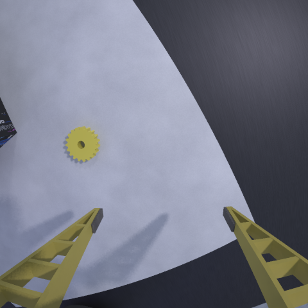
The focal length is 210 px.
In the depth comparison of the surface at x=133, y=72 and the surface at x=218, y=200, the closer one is the surface at x=133, y=72.
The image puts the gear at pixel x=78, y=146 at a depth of 162 mm.
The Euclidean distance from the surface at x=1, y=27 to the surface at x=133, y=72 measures 146 mm.
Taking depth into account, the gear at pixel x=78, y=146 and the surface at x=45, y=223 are 96 mm apart.
